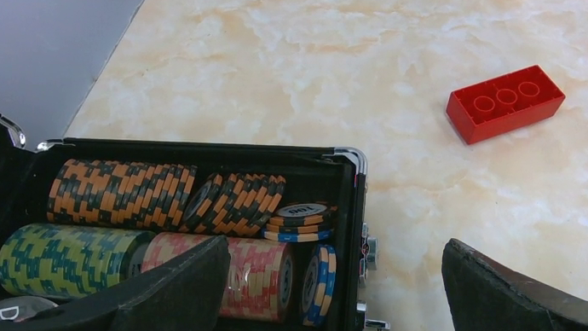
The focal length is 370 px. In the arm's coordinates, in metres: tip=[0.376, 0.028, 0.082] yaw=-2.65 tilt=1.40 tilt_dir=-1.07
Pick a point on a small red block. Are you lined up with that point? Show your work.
Small red block: pixel (515, 100)
Where the gripper would land if lowered straight down: (335, 267)
Offset right in the picture ≈ 0.115 m
Offset up in the picture ≈ 0.115 m
Picture right, in the arm's axes = (cos(yaw), sin(yaw)) = (cos(-2.65), sin(-2.65)) = (-0.882, -0.472)
Picture up, in the arm's axes = (-sin(yaw), cos(yaw)) = (0.472, -0.882)
Move = offset right × picture right + offset up × picture up = 0.115 × (-0.882, -0.472) + 0.115 × (0.472, -0.882) = (-0.047, -0.156) m
Goal = tip + move = (0.376, 0.028) + (-0.047, -0.156) = (0.329, -0.128) m
Length of the move = √((-0.047)² + (-0.156)²) = 0.163 m
Lined up (within 0.02 m)? 0.163 ≥ 0.02, so no
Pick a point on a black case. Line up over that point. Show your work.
Black case: pixel (10, 172)
Where the gripper would land if lowered straight down: (335, 267)
Offset right in the picture ≈ -0.190 m
Offset up in the picture ≈ 0.062 m
Picture right, in the arm's axes = (cos(yaw), sin(yaw)) = (cos(-2.65), sin(-2.65)) = (-0.882, -0.472)
Picture up, in the arm's axes = (-sin(yaw), cos(yaw)) = (0.472, -0.882)
Move = offset right × picture right + offset up × picture up = -0.190 × (-0.882, -0.472) + 0.062 × (0.472, -0.882) = (0.197, 0.035) m
Goal = tip + move = (0.376, 0.028) + (0.197, 0.035) = (0.573, 0.063) m
Length of the move = √(0.197² + 0.035²) = 0.200 m
Already lined up (within 0.02 m)? 0.200 ≥ 0.02, so no
